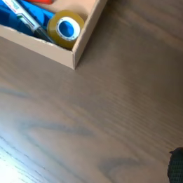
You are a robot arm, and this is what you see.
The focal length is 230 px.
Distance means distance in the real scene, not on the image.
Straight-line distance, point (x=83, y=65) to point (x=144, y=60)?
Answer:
9.7 cm.
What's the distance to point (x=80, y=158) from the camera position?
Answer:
34.8 cm.
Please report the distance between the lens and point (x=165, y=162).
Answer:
35.8 cm.
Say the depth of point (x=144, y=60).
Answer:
37.1 cm.
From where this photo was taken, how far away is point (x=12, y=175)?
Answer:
33.8 cm.
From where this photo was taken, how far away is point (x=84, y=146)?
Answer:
35.0 cm.
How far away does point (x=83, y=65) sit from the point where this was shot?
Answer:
36.2 cm.
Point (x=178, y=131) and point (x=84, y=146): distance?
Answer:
14.2 cm.
